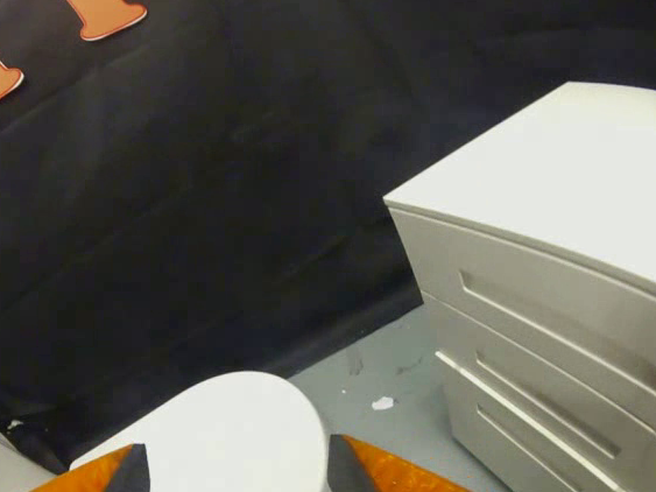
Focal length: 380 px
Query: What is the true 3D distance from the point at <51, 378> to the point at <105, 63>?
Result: 1.070 m.
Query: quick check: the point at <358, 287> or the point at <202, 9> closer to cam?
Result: The point at <202, 9>.
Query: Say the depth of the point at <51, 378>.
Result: 0.859 m.
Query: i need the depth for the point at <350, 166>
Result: 1.084 m.
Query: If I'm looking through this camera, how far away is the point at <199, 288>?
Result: 1.018 m.
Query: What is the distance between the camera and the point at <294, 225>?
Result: 1.088 m.
